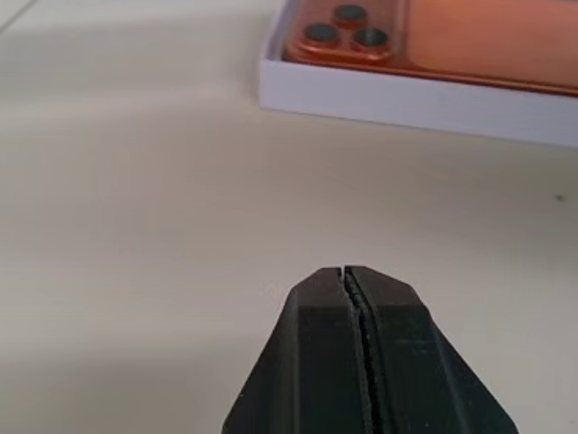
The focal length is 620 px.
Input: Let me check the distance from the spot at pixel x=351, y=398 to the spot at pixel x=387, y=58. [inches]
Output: 6.5 in
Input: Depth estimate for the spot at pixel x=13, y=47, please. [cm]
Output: 24.0 cm
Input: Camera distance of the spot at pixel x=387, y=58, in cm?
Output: 21.1 cm
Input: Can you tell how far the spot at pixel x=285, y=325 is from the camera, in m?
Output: 0.078 m
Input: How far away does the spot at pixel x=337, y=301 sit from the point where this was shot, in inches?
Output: 3.1 in
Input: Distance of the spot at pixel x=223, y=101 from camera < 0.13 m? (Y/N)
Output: N
